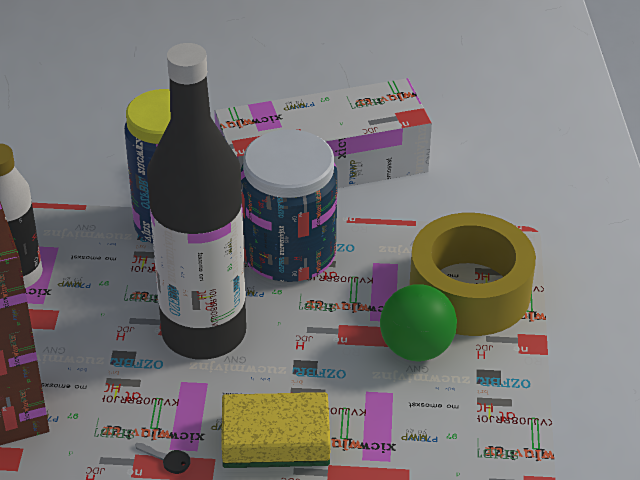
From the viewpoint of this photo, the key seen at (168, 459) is 1.27m away.
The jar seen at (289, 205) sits 1.36m from the camera.
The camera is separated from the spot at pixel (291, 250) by 1.39m.
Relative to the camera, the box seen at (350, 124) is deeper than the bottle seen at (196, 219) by 0.25m.
